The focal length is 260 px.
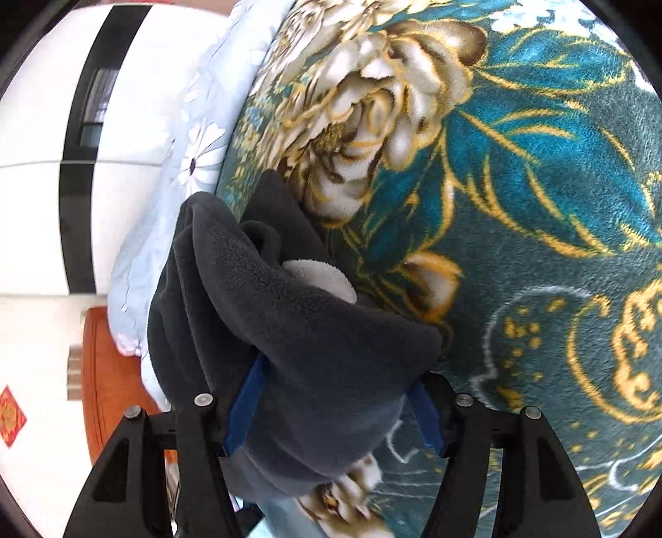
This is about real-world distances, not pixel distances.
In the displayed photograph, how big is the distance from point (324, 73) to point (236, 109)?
0.213 m

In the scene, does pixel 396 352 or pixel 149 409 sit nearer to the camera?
pixel 396 352

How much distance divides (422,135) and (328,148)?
0.076m

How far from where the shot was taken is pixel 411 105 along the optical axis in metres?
0.108

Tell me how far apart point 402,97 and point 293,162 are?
110 millimetres

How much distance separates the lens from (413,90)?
10.5 centimetres

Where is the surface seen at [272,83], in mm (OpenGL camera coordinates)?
(-74, 253, -241)

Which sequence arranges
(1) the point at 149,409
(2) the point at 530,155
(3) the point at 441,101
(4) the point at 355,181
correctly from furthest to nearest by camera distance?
(1) the point at 149,409, (4) the point at 355,181, (3) the point at 441,101, (2) the point at 530,155

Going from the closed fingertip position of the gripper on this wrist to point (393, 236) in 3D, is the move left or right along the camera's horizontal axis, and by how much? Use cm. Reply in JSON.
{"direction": "right", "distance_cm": 3.1}

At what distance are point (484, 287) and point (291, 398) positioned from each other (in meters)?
0.098

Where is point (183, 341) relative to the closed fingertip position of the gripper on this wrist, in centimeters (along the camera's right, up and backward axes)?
(-9.4, 0.0, -1.0)

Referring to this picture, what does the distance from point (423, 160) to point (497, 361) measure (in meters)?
0.096

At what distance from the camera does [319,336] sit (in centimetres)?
9.8

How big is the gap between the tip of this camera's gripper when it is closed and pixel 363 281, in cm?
4.3

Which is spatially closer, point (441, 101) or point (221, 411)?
point (221, 411)

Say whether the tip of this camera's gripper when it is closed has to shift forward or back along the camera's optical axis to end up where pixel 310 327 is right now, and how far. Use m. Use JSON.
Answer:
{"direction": "back", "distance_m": 0.031}

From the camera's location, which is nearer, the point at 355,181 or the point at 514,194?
the point at 514,194

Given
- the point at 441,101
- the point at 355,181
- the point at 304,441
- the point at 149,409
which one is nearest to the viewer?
the point at 441,101

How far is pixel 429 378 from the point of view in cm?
8.9

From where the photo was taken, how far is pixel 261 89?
266 mm

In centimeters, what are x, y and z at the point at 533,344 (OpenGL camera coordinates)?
(7.5, -2.2, -7.0)

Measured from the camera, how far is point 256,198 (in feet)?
0.576

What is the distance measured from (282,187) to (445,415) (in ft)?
0.574

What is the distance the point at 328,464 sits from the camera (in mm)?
119

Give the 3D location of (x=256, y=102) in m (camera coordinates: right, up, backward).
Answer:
(-0.100, 0.248, -0.271)

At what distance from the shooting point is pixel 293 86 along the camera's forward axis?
203mm

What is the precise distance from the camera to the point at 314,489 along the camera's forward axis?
17.5 centimetres
